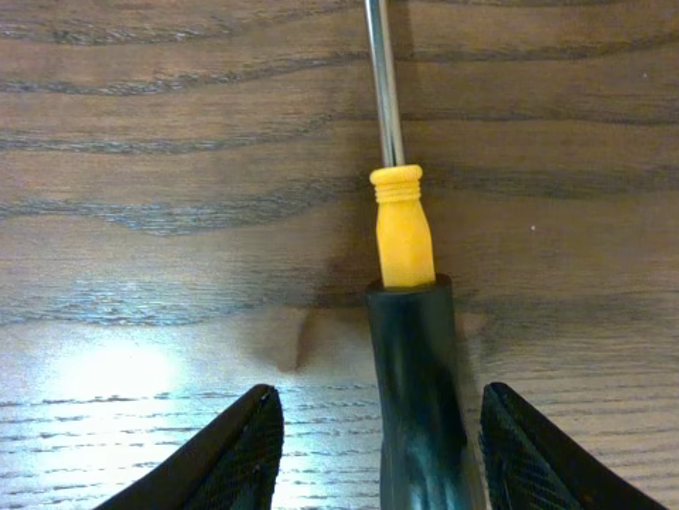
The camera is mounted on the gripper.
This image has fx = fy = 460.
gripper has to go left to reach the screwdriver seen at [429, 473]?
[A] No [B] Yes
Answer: A
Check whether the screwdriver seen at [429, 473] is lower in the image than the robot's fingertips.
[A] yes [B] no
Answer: A
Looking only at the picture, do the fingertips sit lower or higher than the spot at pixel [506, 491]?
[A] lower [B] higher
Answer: B
